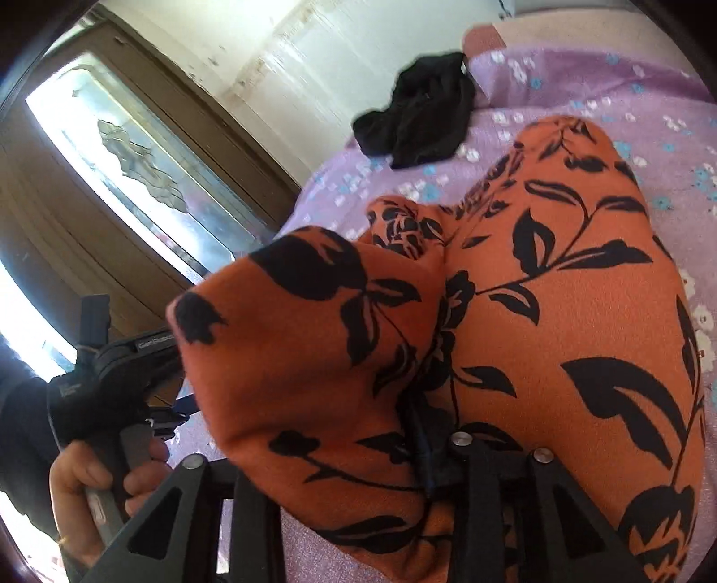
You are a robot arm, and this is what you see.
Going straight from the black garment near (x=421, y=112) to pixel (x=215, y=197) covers eight hundred seven millimetres.
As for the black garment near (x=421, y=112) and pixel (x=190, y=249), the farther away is pixel (x=190, y=249).
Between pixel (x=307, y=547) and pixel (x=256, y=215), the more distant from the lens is pixel (x=256, y=215).
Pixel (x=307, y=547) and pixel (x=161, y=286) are eight hundred eighty-two millimetres apart.
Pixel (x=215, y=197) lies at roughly eight hundred forty-seven millimetres from the camera.
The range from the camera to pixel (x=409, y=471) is seventy-six millimetres.
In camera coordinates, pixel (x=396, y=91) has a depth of four hundred ninety-one millimetres.
